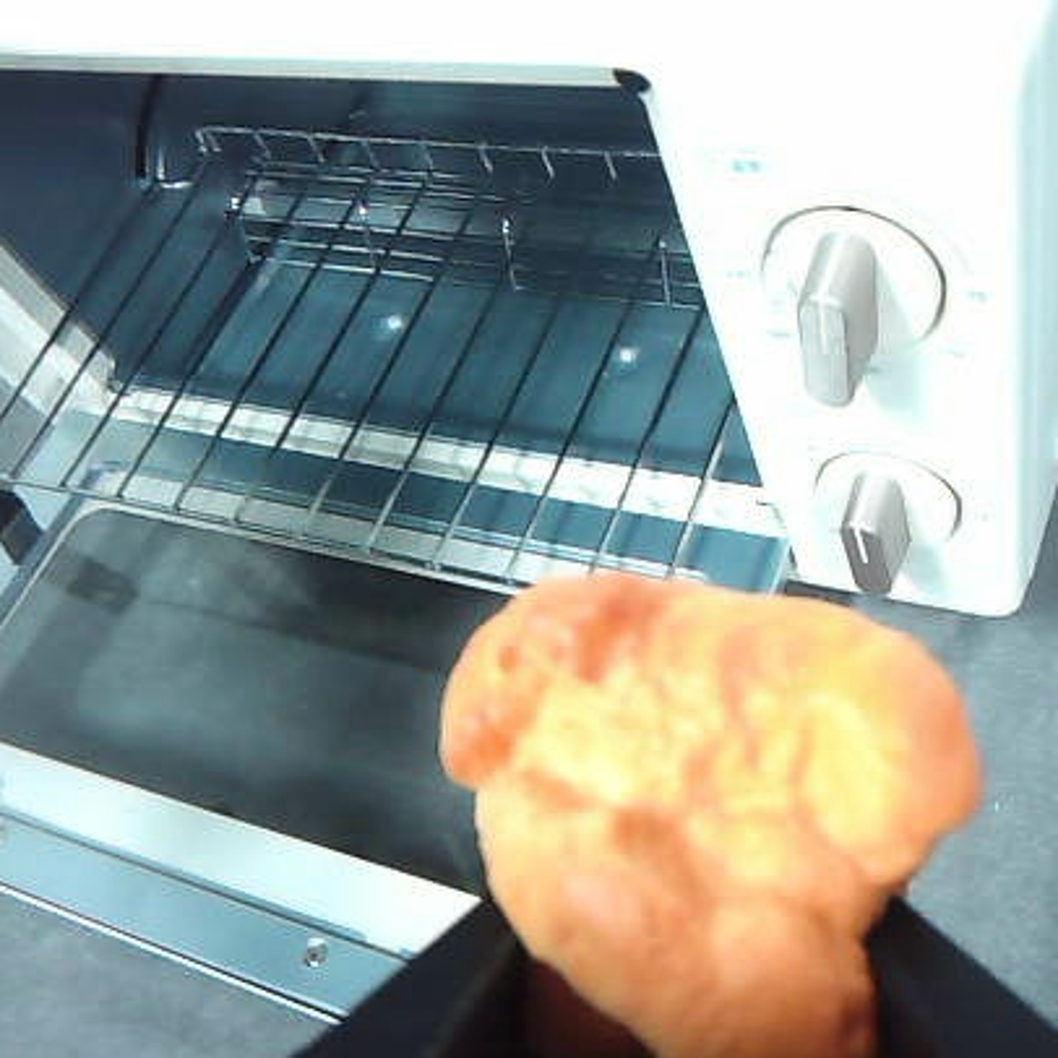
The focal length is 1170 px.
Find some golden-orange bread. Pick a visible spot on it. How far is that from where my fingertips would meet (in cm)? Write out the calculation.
Where the fingertips would meet: pixel (692, 904), depth ≈ 12.3 cm
Golden-orange bread: pixel (710, 770), depth ≈ 9.9 cm
Ahead = object depth - fingertip depth = 9.9 - 12.3 = -2.4 cm
Right of the fingertips ≈ 0.1 cm
Down from the fingertips ≈ -1.7 cm
Distance = √(ahead² + right² + down²) = √((-2.4)² + 0.1² + (-1.7)²) = 2.9 cm
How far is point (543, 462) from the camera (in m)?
0.402
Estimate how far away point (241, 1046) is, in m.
0.347
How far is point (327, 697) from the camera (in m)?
0.402
